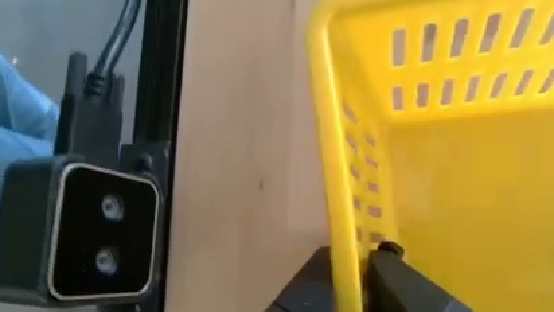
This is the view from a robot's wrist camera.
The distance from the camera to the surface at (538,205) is 136 millimeters.
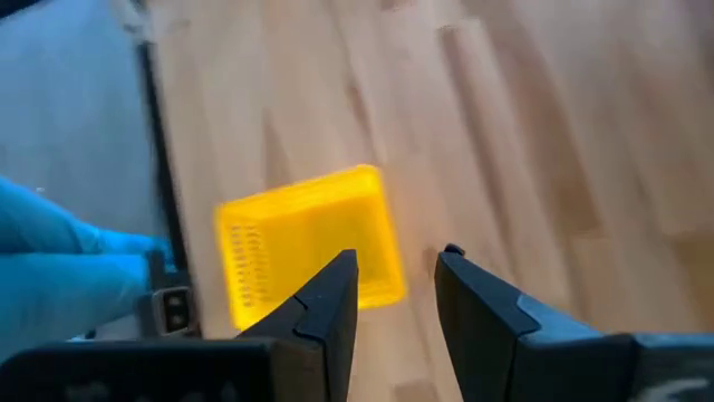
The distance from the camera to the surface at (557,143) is 339 millimeters.
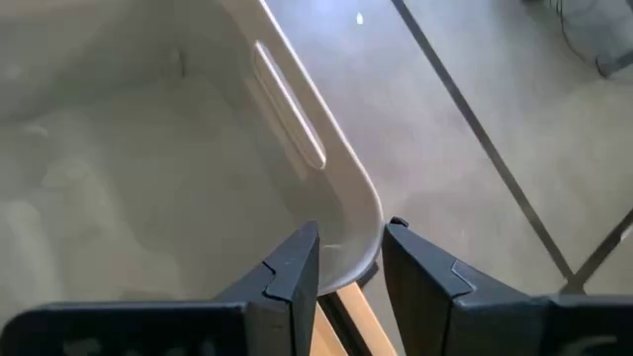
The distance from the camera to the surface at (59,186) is 220 millimeters.
